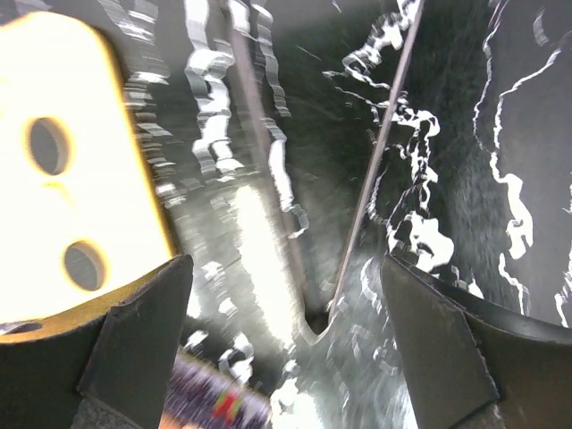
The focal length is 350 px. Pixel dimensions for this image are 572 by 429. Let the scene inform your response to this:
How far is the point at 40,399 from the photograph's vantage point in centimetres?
6.1

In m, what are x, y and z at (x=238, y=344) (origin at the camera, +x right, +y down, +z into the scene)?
(-0.043, 0.106, 0.293)

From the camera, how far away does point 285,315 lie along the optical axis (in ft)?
0.90

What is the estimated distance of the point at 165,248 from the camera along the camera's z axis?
279 mm

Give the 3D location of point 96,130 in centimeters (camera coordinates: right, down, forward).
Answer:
(-14.9, -6.7, 26.7)

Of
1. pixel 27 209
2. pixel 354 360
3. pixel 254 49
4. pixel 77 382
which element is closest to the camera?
pixel 77 382

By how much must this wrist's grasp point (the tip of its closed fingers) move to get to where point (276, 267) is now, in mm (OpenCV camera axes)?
(-8, 18, 116)

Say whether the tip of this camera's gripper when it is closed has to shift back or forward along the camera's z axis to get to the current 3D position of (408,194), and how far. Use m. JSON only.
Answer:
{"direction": "forward", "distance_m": 0.079}

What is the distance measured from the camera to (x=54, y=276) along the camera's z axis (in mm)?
319

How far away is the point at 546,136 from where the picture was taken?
7.90 inches

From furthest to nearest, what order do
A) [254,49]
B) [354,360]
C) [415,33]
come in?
[354,360] → [254,49] → [415,33]

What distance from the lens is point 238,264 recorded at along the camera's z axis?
27.3 centimetres

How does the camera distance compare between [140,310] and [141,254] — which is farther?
[141,254]

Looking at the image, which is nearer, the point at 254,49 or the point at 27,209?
the point at 254,49

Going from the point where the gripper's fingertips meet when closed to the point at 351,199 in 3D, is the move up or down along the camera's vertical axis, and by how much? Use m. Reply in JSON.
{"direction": "up", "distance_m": 0.032}

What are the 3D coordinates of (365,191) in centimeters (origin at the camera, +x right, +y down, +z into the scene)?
(5.0, -1.8, 23.4)

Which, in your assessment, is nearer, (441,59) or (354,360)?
(441,59)

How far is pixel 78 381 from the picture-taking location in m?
0.07

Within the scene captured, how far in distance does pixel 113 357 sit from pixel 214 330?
0.22 m

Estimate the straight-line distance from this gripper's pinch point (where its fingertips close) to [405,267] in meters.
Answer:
0.05

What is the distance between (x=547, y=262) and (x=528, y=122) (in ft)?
0.29

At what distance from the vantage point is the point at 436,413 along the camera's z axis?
0.10 metres

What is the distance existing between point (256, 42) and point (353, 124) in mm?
83

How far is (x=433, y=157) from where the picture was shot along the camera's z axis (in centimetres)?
21.8

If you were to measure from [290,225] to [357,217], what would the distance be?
47 millimetres

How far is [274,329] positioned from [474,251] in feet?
0.52

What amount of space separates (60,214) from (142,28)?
0.17 meters
